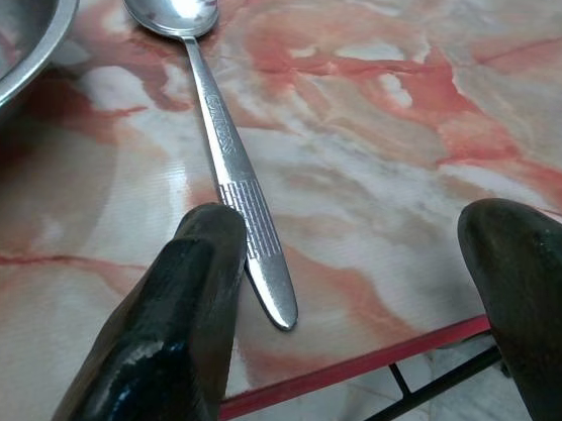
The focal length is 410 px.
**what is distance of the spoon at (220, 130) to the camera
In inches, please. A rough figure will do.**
The spoon at (220, 130) is at a depth of 5 in.

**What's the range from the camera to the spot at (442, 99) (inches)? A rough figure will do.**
From where the picture was taken, the spot at (442, 99) is about 7 in away.

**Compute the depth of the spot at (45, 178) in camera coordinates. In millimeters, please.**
The distance from the camera to the spot at (45, 178) is 120 mm.

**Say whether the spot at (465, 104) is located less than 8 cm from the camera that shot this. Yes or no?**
No.

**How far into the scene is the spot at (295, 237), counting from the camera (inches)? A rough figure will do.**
The range from the camera to the spot at (295, 237) is 5 in.

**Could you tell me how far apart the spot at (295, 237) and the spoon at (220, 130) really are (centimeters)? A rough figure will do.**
A string stretched from the spot at (295, 237) to the spoon at (220, 130) would measure 5 cm.

